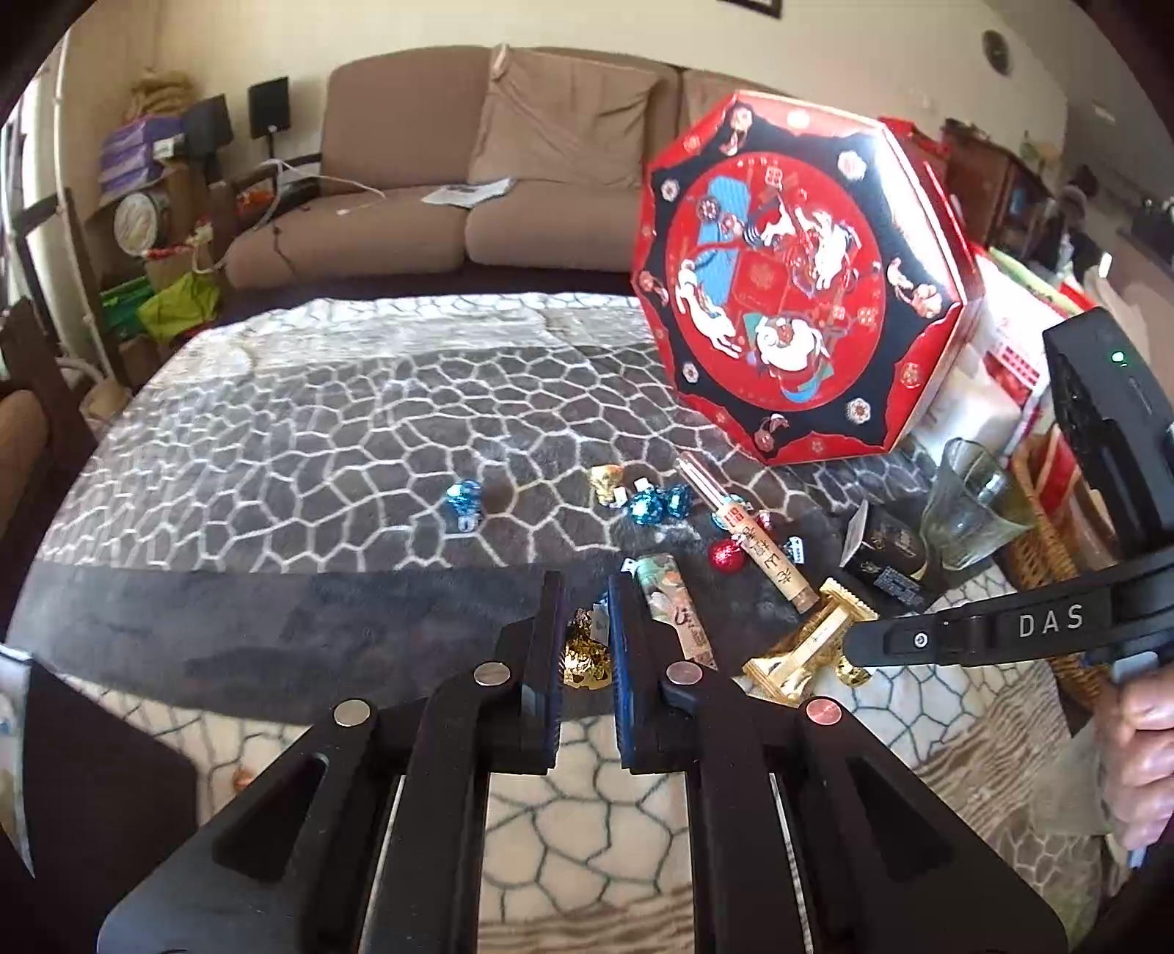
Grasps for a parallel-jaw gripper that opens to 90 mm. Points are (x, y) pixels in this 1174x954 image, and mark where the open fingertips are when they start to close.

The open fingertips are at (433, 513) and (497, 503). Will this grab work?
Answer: Yes

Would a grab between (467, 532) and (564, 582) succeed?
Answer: No

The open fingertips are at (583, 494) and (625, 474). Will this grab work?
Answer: Yes

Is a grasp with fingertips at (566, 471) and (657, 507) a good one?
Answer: No

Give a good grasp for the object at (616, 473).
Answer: [[573, 513], [643, 467]]

